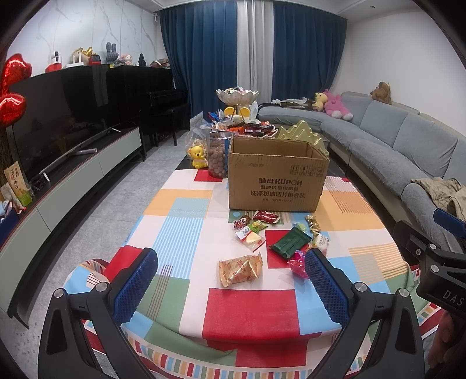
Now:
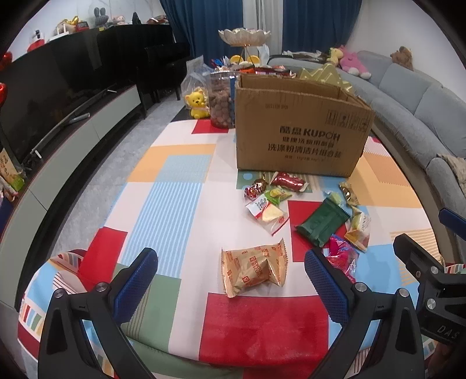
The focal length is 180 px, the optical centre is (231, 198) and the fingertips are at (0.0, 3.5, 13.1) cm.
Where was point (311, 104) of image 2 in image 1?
[279, 162]
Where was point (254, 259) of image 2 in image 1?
[240, 262]
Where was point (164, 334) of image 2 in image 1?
[176, 319]
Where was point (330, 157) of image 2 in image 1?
[296, 198]
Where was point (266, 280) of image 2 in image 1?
[249, 277]
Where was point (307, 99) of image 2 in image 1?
[277, 158]
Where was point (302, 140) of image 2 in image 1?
[274, 187]
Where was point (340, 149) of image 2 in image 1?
[303, 192]
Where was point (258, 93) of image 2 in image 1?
[243, 157]
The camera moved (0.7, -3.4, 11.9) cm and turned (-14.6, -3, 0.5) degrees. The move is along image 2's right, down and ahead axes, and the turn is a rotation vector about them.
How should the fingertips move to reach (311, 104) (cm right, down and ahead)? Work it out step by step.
In image 1: (279, 162)
Lens distortion: too large to triangulate
Estimated depth ≈ 21.0 cm
Right of the camera ≈ 11.3 cm
Down from the camera ≈ -13.1 cm
Offset = (right, down, depth) − fingertips = (11.3, -13.1, 21.0) − (0.0, 3.5, 13.1) = (11.3, -16.6, 7.9) cm
Would the fingertips close on that exact spot? no
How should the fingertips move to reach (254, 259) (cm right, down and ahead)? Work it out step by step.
In image 1: (240, 262)
Lens distortion: small
Without the rotation = (240, 262) rotated by (14.6, 3, -0.5) degrees = (249, 214)
Parallax in y = 214 − 259 = -45 px
Pixels from centre = 214 − 198 = 16 px
Depth = (focal length × move down − pixels from centre × move ahead) ÷ parallax = (180 × (-3.4) − 16 × 11.9) ÷ (-45) = (-612 − 190.4) ÷ (-45) = -802.4 ÷ (-45) = 17.8 cm
Right of the camera ≈ 2.5 cm
Down from the camera ≈ 6.4 cm
Offset = (right, down, depth) − fingertips = (2.5, 6.4, 17.8) − (0.0, 3.5, 13.1) = (2.5, 2.9, 4.7) cm
Would the fingertips close on that exact spot? no
